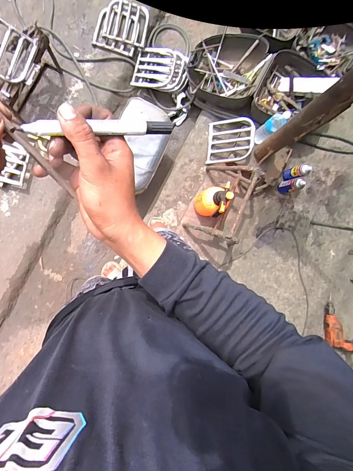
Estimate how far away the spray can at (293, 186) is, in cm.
145.7
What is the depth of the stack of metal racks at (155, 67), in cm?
159.5
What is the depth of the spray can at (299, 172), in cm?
146.6
